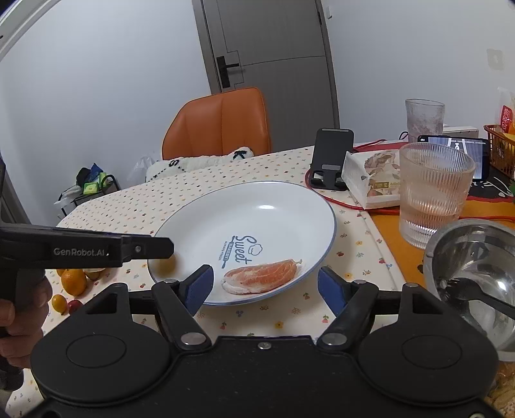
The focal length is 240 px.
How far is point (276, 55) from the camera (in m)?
1.400
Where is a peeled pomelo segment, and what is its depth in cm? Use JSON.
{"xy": [260, 281], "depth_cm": 19.8}
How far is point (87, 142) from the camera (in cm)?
156.8
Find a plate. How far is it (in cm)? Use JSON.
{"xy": [257, 205], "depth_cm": 32.1}
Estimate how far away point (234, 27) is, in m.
1.268
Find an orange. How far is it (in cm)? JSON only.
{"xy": [74, 281], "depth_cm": 23.3}
